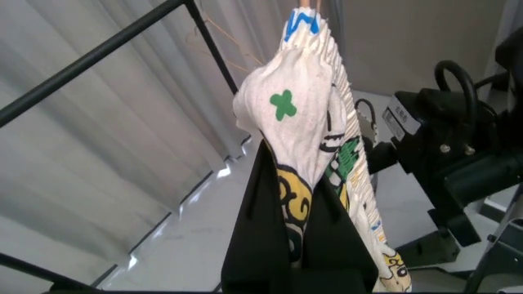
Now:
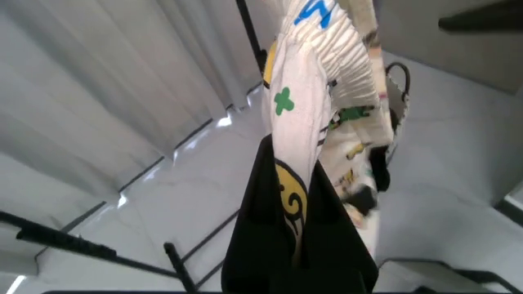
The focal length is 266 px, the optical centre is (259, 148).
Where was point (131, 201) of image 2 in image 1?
[141, 260]
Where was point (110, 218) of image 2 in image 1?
[122, 281]
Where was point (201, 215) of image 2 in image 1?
[211, 263]
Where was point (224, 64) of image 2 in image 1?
[217, 121]
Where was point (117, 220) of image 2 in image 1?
[128, 281]
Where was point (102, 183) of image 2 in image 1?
[113, 245]
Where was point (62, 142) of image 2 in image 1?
[76, 209]
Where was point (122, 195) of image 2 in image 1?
[133, 256]
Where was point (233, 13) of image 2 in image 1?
[220, 78]
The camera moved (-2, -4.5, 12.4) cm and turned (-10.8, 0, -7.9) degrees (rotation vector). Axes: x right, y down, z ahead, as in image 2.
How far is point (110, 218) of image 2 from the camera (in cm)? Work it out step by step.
Match in image 1: (122, 281)
Lens distortion: small
Without the rotation = (122, 281) rotated by (10.8, 0, 7.9) degrees = (118, 205)
Parallax in y = 205 − 218 = -13 px
Pixels from centre = 205 − 148 = 57 px
Depth = (focal length × move down − pixels from centre × move ahead) / parallax = (266 × (-4.5) − 57 × 12.4) / (-13) = (-1197 − 706.8) / (-13) = -1903.8 / (-13) = 146.4 cm
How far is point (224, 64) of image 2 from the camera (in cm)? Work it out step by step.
Match in image 1: (217, 121)
Lens distortion: small
Without the rotation = (217, 121) rotated by (10.8, 0, 7.9) degrees = (223, 63)
Parallax in x = 223 − 224 = -1 px, too small to triangulate
Estimated depth ≈ 141.7 cm
